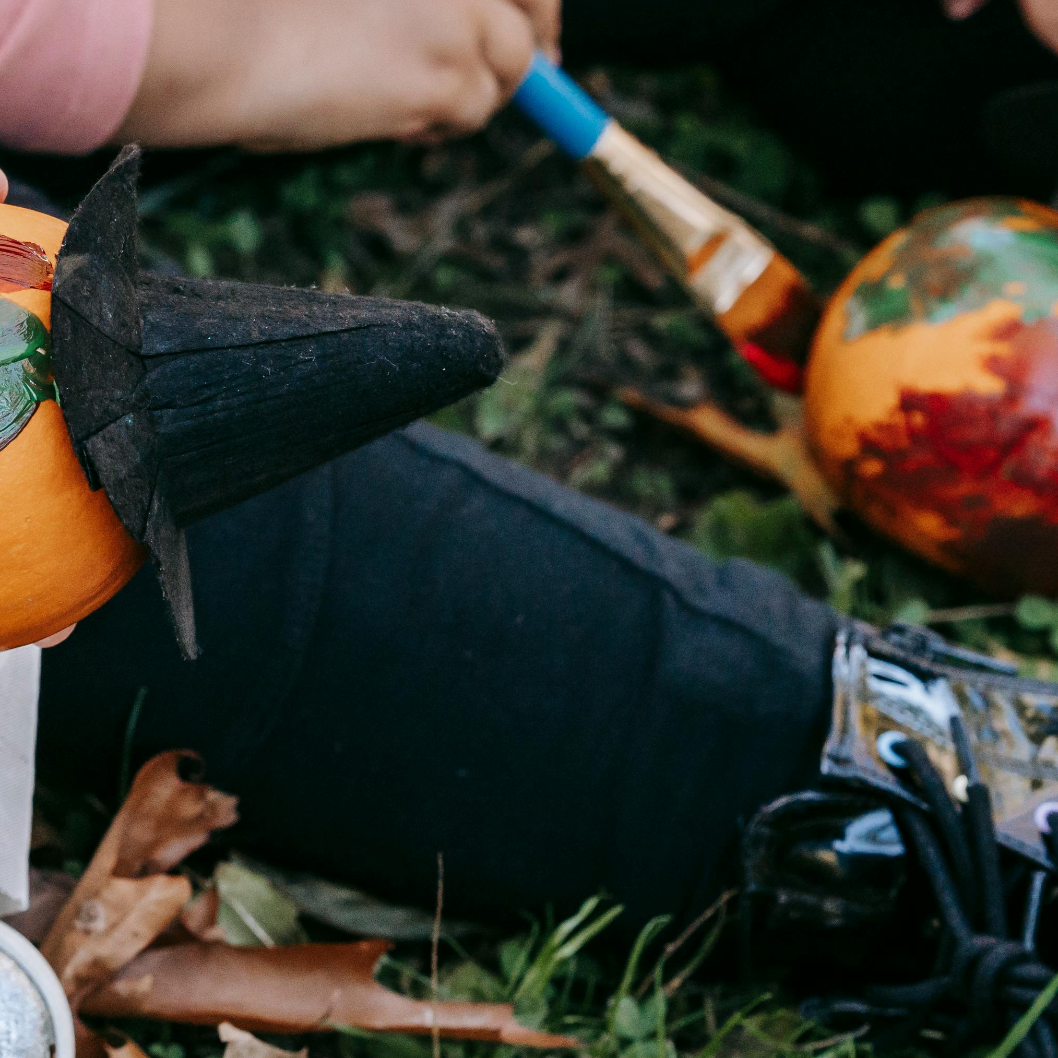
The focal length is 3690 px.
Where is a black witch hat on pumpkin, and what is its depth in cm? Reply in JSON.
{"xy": [228, 380], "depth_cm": 63.4}
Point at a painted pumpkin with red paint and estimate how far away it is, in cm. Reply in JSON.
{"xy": [1026, 402], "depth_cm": 83.1}
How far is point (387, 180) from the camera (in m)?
1.011
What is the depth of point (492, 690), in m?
0.769
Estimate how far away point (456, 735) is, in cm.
76.9
